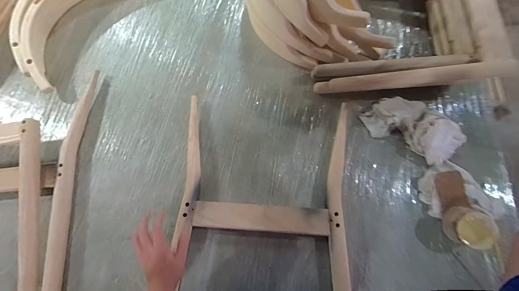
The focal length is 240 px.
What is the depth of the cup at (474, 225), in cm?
52.7
